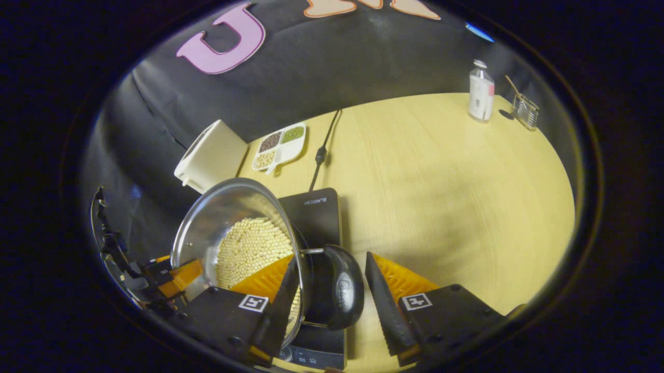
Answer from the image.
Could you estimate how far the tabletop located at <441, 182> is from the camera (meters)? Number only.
0.23
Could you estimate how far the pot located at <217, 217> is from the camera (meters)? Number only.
0.21
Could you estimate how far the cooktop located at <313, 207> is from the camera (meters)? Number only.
0.22
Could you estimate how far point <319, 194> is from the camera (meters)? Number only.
0.23
